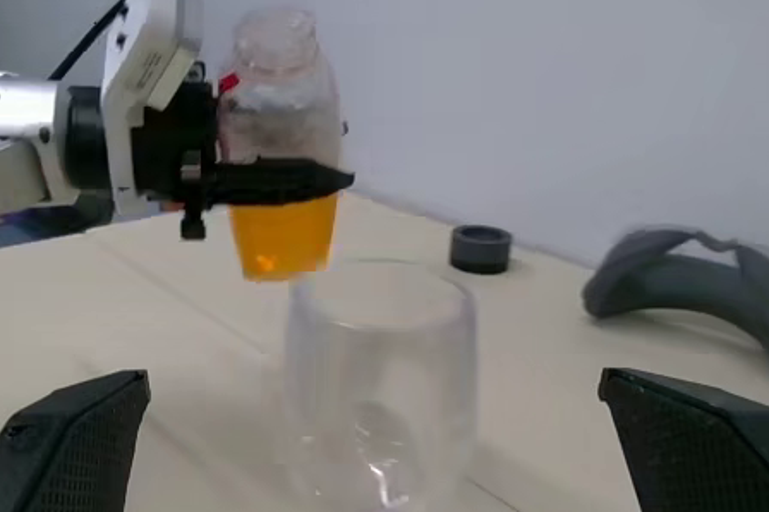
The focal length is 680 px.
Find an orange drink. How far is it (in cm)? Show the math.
Pixel: (284, 236)
Endpoints: (236, 246), (332, 235)
Size in the image = √((332 - 236)² + (246 - 235)²) = 97 px
Actual size ≈ 5.3 cm
Distance from the camera = focal length × actual size / size in the image = 680 × 5.3 / 97 = 37.2 cm
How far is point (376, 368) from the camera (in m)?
0.192
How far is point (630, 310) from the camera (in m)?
0.565
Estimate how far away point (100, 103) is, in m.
0.317
